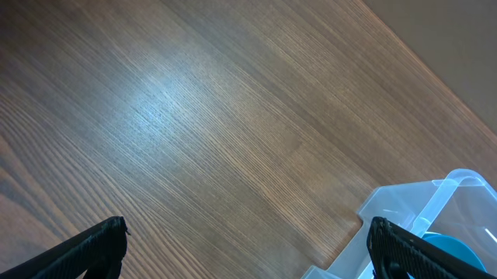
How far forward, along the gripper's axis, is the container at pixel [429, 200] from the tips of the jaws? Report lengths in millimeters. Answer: 139 millimeters
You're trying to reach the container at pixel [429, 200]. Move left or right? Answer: right
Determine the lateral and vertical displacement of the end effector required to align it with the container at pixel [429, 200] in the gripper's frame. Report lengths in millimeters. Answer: 191 millimeters right, 101 millimeters down
